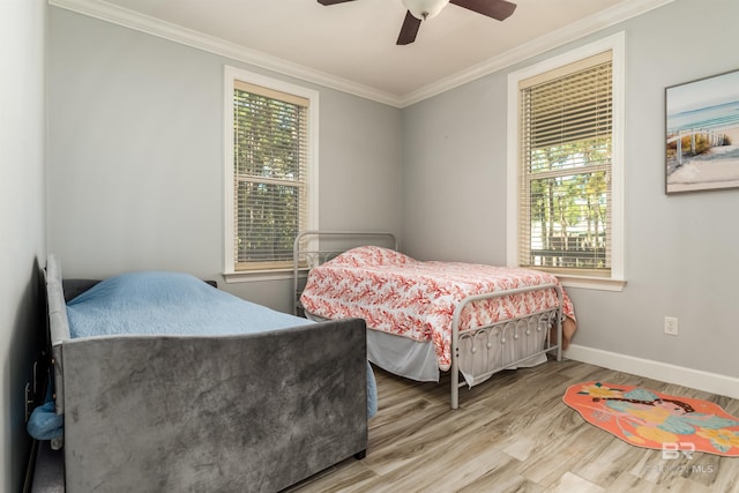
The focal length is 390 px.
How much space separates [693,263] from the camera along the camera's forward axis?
7.89 feet

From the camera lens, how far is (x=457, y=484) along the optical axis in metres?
1.51

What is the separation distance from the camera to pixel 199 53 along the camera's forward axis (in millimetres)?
3084

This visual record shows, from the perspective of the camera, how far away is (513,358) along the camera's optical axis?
2.62 metres

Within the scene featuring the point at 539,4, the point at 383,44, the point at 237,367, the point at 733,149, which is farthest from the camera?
the point at 383,44

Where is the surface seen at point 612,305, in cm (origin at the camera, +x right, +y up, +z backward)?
(174, -42, -277)

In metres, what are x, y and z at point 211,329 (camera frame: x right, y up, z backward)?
(-0.74, -0.39, -1.83)

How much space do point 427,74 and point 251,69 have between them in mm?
1637

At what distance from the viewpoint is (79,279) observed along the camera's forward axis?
2525 mm

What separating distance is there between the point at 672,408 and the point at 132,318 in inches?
115

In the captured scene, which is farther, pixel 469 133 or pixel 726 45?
pixel 469 133

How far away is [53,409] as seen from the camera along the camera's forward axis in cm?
105

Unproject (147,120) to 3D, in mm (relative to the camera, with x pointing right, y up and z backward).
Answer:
(-1640, 929, -2861)

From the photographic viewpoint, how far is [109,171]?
271 centimetres

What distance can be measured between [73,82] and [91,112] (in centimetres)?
20

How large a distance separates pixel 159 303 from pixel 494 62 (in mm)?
3241

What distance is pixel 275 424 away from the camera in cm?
137

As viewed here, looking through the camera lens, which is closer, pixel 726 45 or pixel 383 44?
pixel 726 45

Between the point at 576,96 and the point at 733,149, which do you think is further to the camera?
the point at 576,96

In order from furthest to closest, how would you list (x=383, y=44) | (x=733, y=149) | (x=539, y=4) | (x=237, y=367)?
(x=383, y=44) > (x=539, y=4) > (x=733, y=149) > (x=237, y=367)

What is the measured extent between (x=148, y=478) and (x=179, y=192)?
231 cm

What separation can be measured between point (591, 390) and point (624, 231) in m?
1.11

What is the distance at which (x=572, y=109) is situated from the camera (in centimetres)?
300
